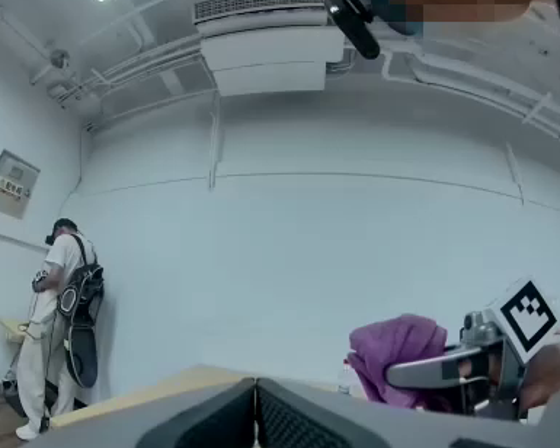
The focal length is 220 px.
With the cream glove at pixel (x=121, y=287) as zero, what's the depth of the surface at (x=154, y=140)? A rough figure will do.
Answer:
Not in view
Compute the norm of the vector from the purple knitted cloth at pixel (x=399, y=345) to the surface at (x=175, y=165). A rough figure will do.
Answer:
7ft
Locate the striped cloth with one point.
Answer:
Striped cloth not found
